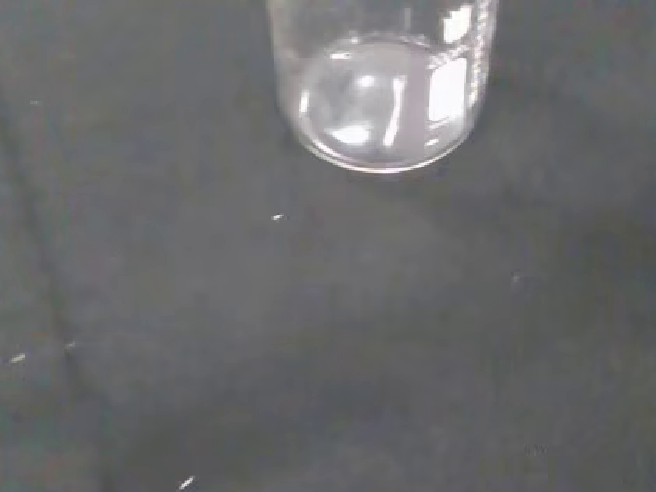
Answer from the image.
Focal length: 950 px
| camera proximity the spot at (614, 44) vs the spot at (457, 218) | spot at (457, 218) |
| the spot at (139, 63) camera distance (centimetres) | 32.1 |
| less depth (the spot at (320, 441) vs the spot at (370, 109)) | spot at (320, 441) |
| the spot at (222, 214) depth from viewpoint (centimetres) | 28.4 |
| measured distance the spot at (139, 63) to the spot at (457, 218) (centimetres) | 12.0 |
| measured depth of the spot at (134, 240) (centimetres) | 27.8 |
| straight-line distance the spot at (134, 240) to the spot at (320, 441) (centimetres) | 8.4 |
